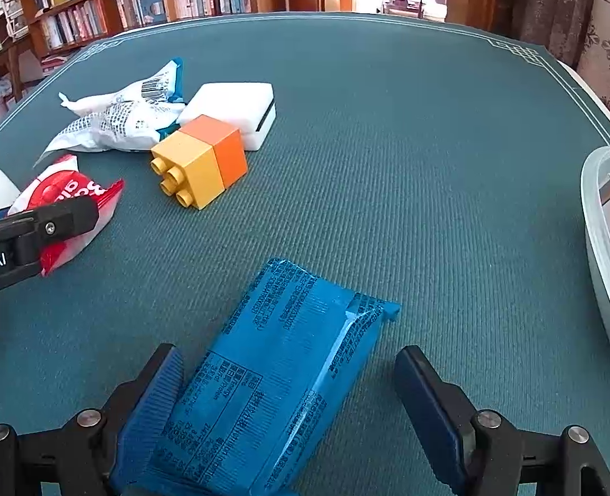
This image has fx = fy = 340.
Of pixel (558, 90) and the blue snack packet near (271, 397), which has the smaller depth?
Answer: the blue snack packet near (271, 397)
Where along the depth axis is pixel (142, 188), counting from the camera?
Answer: roughly 19.1 centimetres
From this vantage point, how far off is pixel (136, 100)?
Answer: roughly 18.3 centimetres
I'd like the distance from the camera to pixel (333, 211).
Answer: roughly 17.1 centimetres
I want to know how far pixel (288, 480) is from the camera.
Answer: roughly 9.2 centimetres
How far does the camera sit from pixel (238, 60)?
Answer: roughly 30.4 centimetres
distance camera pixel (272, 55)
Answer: roughly 30.5 centimetres
